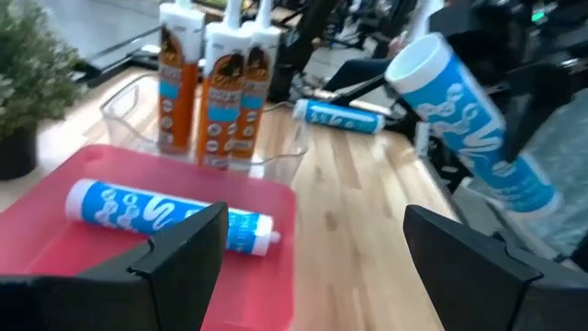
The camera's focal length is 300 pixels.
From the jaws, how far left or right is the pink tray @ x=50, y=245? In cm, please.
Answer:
left: 26.6 cm
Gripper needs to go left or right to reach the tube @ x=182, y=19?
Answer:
left
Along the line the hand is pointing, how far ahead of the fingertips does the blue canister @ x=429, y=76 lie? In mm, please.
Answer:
146 mm
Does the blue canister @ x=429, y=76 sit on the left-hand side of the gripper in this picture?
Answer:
no
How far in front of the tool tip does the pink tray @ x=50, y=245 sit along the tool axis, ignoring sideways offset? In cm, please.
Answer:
16.3 cm
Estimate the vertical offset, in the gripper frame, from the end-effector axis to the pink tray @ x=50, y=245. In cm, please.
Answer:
down: 12.4 cm
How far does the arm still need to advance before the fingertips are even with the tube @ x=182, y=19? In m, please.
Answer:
0.284 m
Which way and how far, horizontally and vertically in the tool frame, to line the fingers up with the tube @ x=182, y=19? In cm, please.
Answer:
left: 14.3 cm and up: 10.0 cm
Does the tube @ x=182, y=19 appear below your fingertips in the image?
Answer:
no
